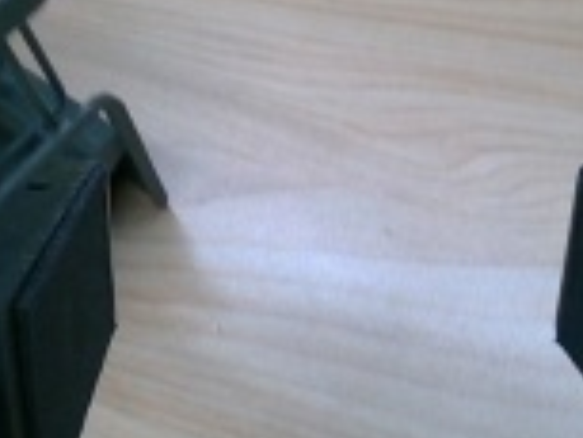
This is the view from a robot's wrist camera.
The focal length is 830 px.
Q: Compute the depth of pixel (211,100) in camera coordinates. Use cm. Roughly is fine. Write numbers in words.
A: twenty-seven centimetres
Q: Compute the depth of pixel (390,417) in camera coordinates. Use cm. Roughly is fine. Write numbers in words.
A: twenty-two centimetres
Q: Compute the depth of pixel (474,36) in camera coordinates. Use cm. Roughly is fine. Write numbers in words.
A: twenty-seven centimetres
